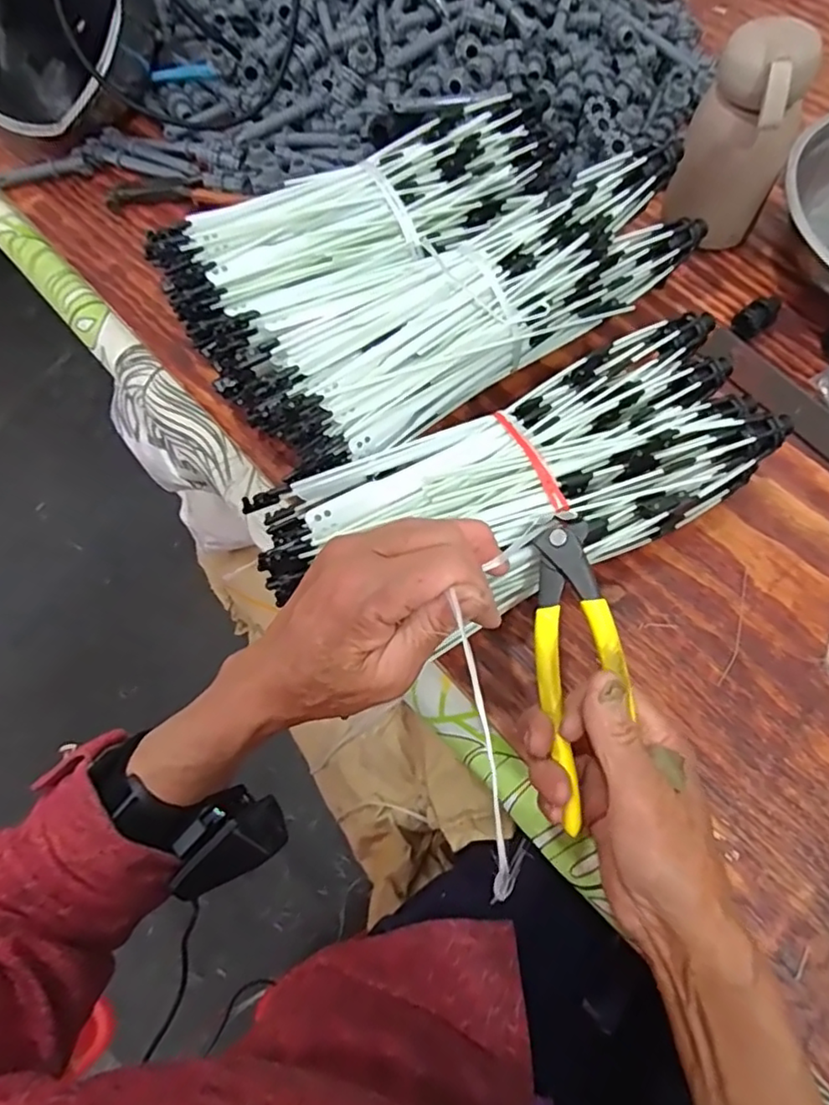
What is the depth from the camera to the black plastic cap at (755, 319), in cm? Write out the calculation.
Edges: (732, 332), (781, 300)
True span across the view ~ 4.7 cm
Span in the image = sqrt((781 - 732)**2 + (332 - 300)**2) = 59 px
Focal length ~ 610 px
Depth = focal length * true span / span in the image = 610 * 4.7 / 59 = 48.6 cm
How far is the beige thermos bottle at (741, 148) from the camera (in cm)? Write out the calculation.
Edges: (802, 19), (701, 249)
True span across the view ~ 19.2 cm
Span in the image = sqrt((802 - 701)**2 + (249 - 19)**2) = 251 px
Depth = focal length * true span / span in the image = 610 * 19.2 / 251 = 46.7 cm
